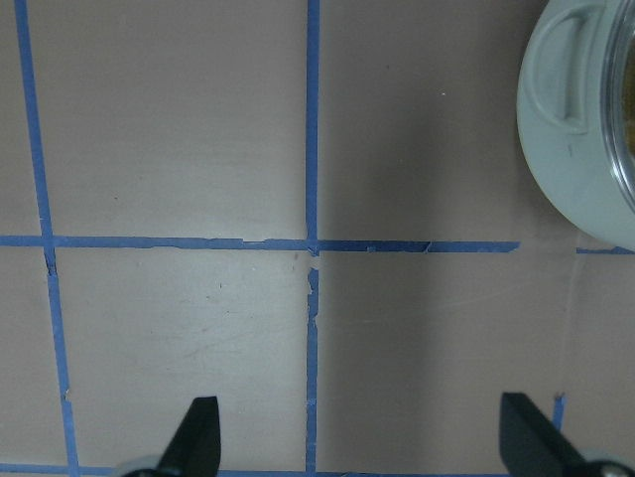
What's the depth of the spot at pixel x=270, y=80 in this frame in cm?
Answer: Relative to the camera, the spot at pixel x=270, y=80 sits at a depth of 38.3 centimeters.
What's the distance to the spot at pixel x=484, y=407 from the camera position in cm?
Answer: Relative to the camera, the spot at pixel x=484, y=407 sits at a depth of 44.5 centimeters.
the spot at pixel x=359, y=363 further than 30 centimeters from cam
Answer: yes
